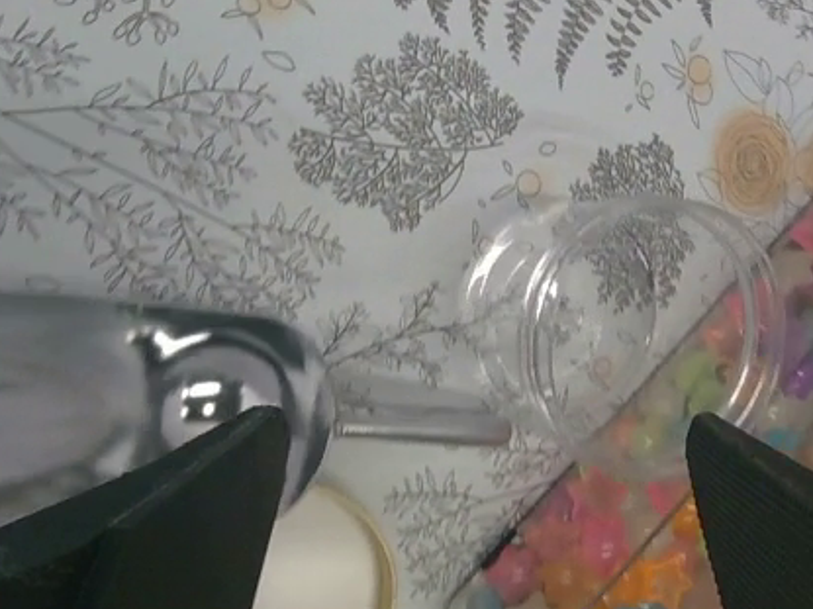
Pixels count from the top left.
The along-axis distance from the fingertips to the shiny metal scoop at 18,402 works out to 3.4 centimeters.
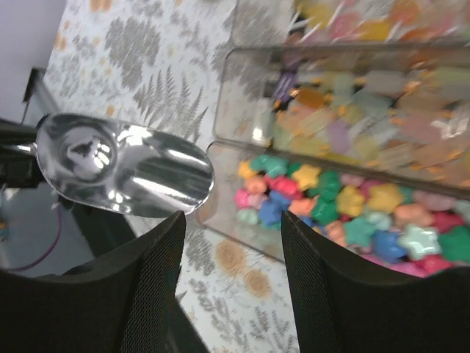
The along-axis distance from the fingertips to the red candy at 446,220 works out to 1.9 centimeters.
